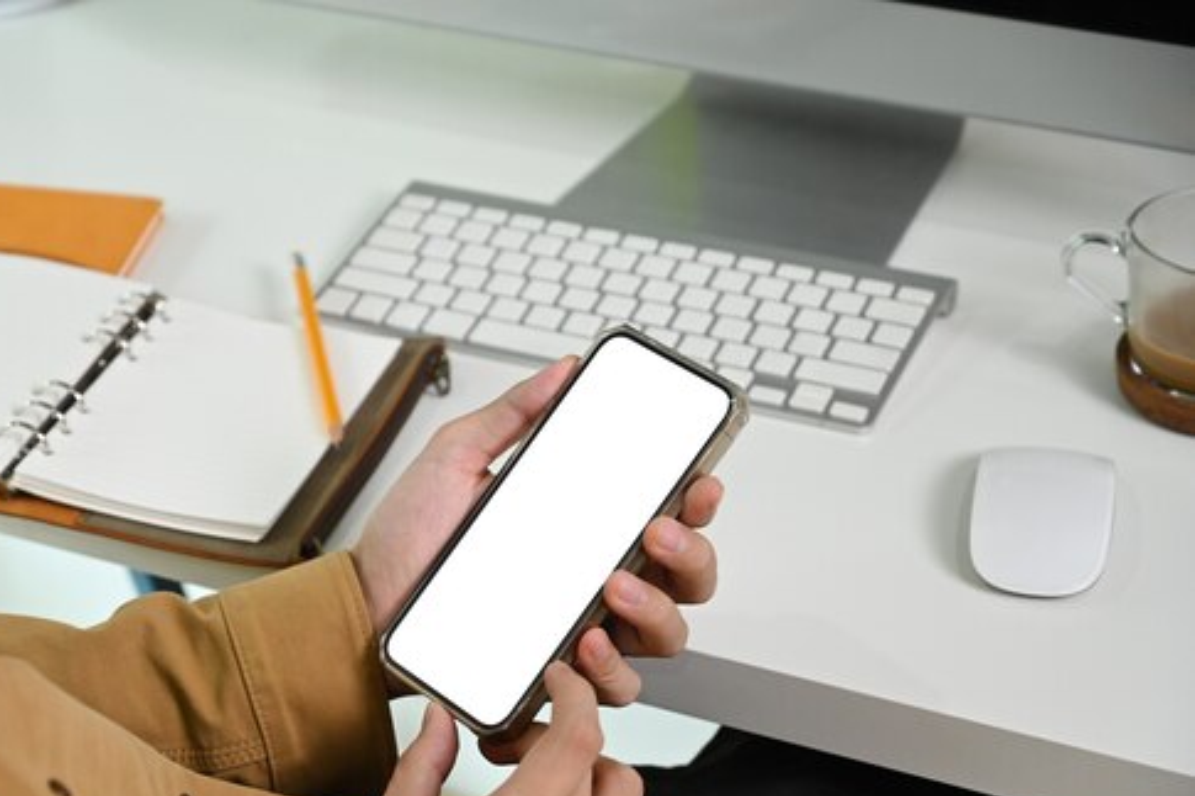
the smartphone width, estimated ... 0.2 feet
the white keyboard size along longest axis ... 0.9 feet
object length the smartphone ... 0.5 feet
